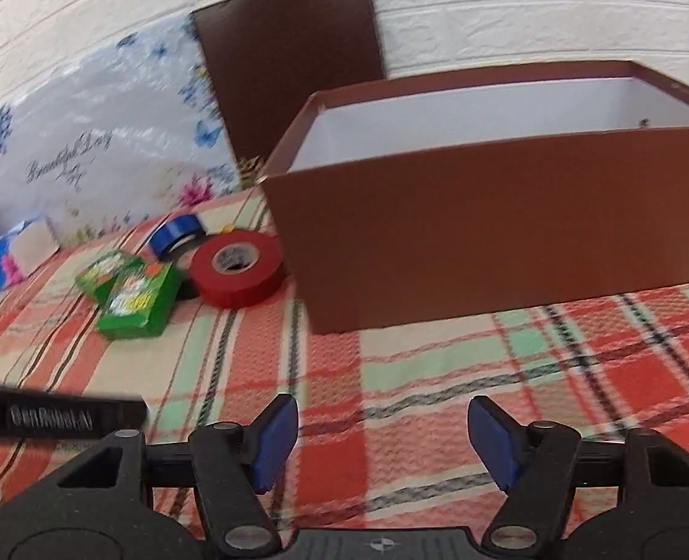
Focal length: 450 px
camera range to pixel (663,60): 46 centimetres
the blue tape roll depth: 38 centimetres
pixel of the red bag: not in frame
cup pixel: not visible
